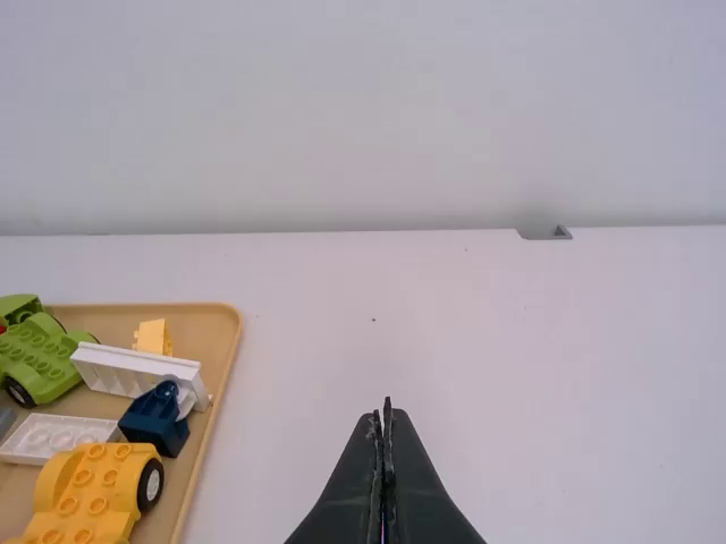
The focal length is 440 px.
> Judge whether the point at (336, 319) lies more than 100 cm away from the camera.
no
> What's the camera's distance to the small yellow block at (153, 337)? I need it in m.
roughly 0.351 m
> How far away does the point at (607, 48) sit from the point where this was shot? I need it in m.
roughly 0.484 m
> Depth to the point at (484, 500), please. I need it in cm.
roughly 27.4 cm
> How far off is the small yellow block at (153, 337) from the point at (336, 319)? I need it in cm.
roughly 15.6 cm
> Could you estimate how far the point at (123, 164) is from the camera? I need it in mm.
roughly 522 mm
